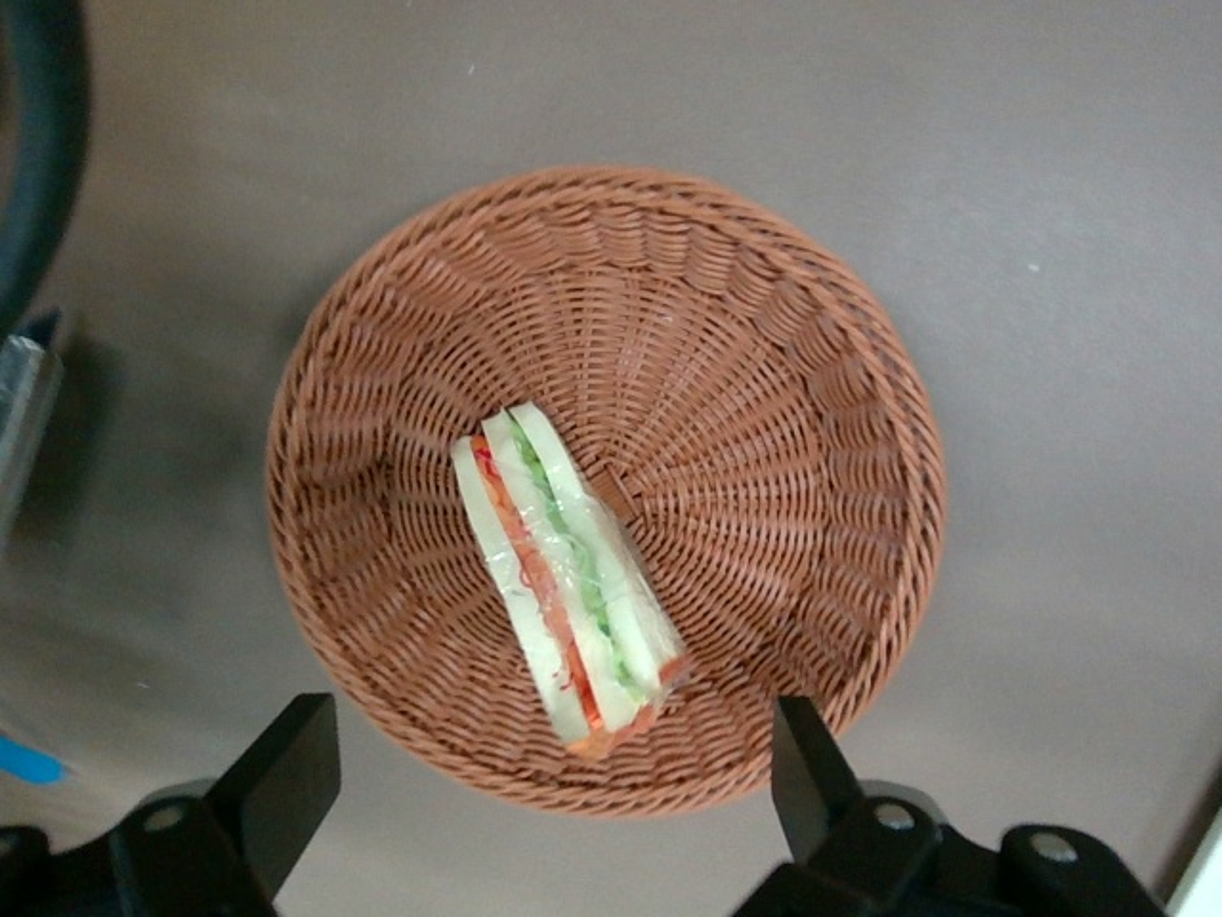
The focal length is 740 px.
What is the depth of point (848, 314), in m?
0.285
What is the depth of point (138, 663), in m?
0.418
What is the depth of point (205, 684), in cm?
41.8
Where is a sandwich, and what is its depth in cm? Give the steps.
Location: (568, 572)
Opposite edges: (505, 606), (626, 545)
Apparent size = sqrt((626 - 505)^2 + (606 - 545)^2) = 136 px
Real size: about 5.4 cm
Depth = focal length * real size / apparent size = 740 * 5.4 / 136 = 29.4 cm
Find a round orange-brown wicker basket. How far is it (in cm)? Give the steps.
Location: (802, 383)
Opposite edges: (268, 491), (944, 491)
Apparent size = 944 - 268 = 676 px
Real size: about 28.9 cm
Depth = focal length * real size / apparent size = 740 * 28.9 / 676 = 31.6 cm
